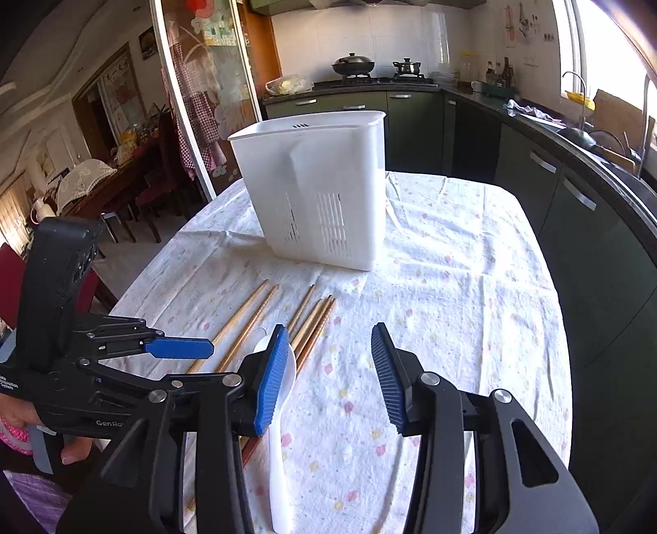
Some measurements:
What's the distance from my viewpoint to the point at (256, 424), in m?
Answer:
About 0.063 m.
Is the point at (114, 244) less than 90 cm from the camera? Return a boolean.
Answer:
False
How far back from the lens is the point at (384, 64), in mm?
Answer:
Approximately 1561 mm.
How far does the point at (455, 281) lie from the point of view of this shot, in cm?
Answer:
Around 24.1 cm.
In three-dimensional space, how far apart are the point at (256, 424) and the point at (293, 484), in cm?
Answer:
I get 13.1 cm.
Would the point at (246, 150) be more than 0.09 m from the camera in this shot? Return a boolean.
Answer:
True
